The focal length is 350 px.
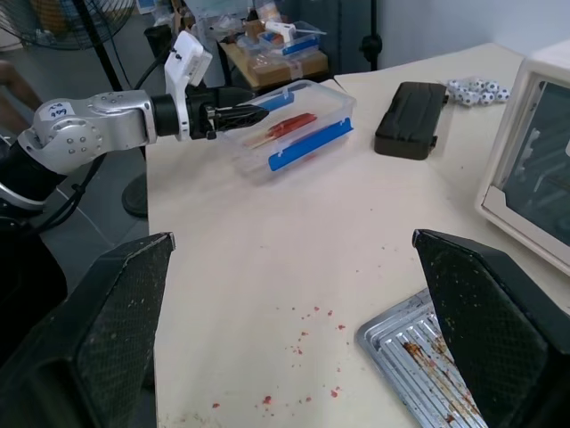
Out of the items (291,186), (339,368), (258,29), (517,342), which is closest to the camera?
(517,342)

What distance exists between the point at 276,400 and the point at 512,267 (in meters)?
0.270

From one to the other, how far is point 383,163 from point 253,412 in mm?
369

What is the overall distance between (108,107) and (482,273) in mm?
396

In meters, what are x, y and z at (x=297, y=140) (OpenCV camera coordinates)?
(0.023, -0.096, 0.464)

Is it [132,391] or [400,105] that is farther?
[400,105]

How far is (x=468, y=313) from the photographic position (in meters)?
0.076

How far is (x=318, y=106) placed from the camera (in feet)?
1.954

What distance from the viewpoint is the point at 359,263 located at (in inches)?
15.18

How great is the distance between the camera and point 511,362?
63 millimetres

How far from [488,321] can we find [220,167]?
497mm

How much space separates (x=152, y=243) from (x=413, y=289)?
32.2cm

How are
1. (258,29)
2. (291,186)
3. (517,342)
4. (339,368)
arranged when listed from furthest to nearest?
(258,29), (291,186), (339,368), (517,342)

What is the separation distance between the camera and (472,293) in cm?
7.4

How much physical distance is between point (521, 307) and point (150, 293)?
77mm

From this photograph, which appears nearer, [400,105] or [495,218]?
[495,218]

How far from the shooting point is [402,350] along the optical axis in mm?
297

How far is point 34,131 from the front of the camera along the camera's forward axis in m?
0.367

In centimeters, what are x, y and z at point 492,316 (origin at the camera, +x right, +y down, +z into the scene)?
(4.1, 2.0, 6.8)

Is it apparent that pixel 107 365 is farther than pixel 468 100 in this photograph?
No

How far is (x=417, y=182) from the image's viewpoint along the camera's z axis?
1.570 ft

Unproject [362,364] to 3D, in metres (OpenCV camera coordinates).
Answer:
(0.073, 0.131, 0.306)

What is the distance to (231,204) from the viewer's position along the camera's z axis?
0.475 metres
